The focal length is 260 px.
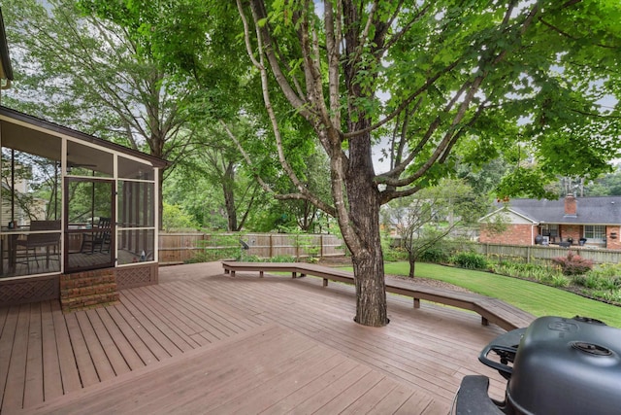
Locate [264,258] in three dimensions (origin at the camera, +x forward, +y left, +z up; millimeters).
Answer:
(11234, 1970, -2156)

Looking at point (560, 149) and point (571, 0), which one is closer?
point (571, 0)

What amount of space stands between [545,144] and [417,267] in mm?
7658

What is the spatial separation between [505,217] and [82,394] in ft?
45.4

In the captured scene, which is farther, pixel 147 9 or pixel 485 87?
pixel 147 9

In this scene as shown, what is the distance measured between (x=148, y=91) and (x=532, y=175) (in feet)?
39.7

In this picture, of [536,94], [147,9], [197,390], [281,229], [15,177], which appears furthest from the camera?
[281,229]

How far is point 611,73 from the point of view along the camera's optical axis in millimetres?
3506

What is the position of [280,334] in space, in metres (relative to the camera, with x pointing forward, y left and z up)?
(3.26, 0.37, -1.58)

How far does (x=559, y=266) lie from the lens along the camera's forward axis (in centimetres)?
931

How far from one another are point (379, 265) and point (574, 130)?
147 inches

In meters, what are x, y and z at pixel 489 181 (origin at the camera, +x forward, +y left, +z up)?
(20.58, -14.01, 2.05)

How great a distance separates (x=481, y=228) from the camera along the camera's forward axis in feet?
36.4

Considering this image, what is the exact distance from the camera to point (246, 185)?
14.3 meters

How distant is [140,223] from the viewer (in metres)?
6.62

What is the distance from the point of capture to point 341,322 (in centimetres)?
379

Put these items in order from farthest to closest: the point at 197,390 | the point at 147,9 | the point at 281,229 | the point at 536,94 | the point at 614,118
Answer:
the point at 281,229 → the point at 147,9 → the point at 614,118 → the point at 536,94 → the point at 197,390

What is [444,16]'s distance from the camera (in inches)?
112

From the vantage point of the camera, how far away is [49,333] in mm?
3256

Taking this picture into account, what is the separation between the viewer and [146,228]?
5.96 metres

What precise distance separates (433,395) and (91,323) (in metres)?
4.26

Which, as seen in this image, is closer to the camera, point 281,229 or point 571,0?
point 571,0

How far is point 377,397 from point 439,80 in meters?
3.49
